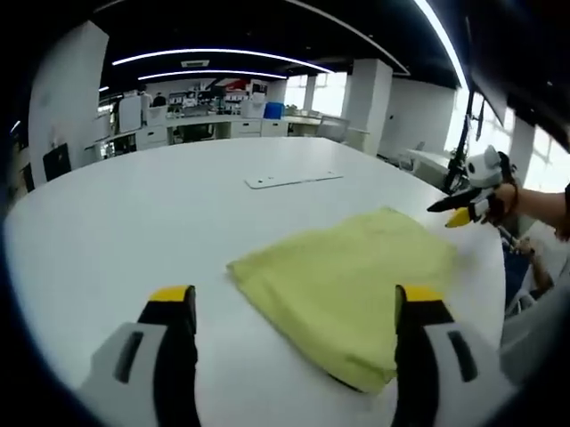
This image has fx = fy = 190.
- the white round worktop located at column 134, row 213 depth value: 27.3 cm
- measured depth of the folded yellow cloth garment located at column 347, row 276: 22.5 cm
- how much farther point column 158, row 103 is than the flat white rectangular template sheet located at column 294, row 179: 337.7 cm
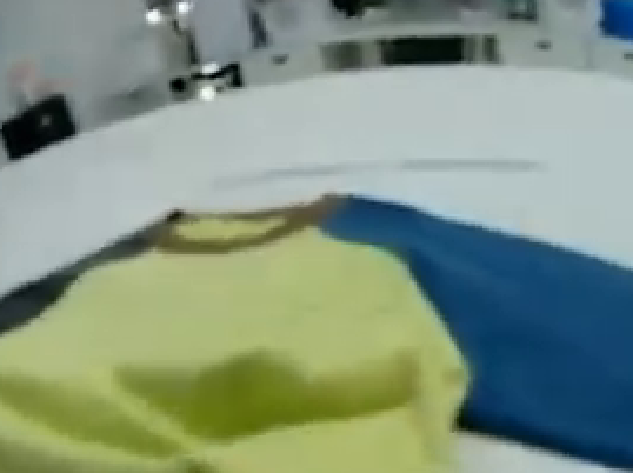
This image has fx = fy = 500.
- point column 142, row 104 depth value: 275.7 cm
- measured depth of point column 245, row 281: 27.2 cm
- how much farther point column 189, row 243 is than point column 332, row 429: 19.1 cm
